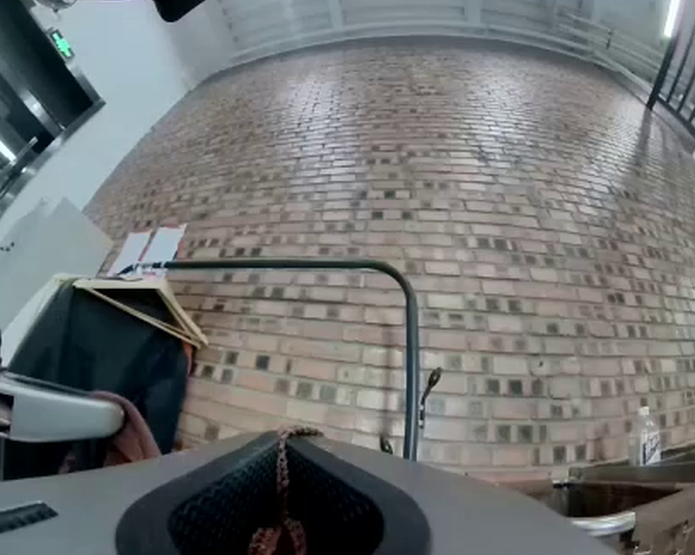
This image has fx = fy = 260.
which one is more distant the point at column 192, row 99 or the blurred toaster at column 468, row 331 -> Can't see any blurred toaster
Camera distance of the point at column 395, row 296 in m? Leave out the unit. -> 0.826
Kindly provide the distance between the point at column 489, row 292 and the point at column 212, row 340. I need it in m. Leave out the unit. -> 0.928
Camera distance of the rail at column 304, row 265 in m? Leave out the unit. -> 0.654
